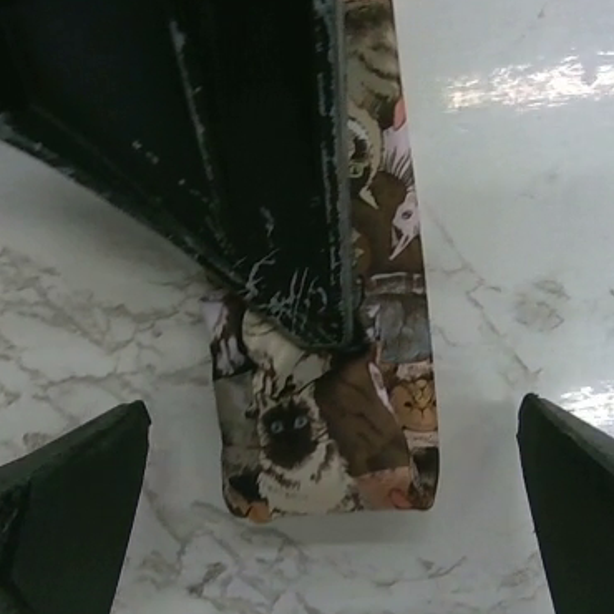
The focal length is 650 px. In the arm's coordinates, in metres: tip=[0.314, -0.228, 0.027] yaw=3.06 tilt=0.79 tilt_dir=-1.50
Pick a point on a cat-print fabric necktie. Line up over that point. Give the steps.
Cat-print fabric necktie: pixel (326, 432)
Going straight down, the gripper lands at: (330, 417)
Offset right in the image ≈ 0.002 m
Offset up in the image ≈ 0.000 m
Image right, in the arm's axes = (cos(yaw), sin(yaw)) = (cos(3.06), sin(3.06)) = (-0.997, 0.082)
Image up, in the arm's axes = (-sin(yaw), cos(yaw)) = (-0.082, -0.997)
Move = offset right × image right + offset up × image up = 0.002 × (-0.997, 0.082) + 0.000 × (-0.082, -0.997) = (-0.002, 0.000) m
New position = tip + move = (0.314, -0.228) + (-0.002, 0.000) = (0.312, -0.228) m
Distance to move = √((-0.002)² + 0.000²) = 0.002 m
Lined up before moving (within 0.02 m)? 0.002 < 0.02, so yes
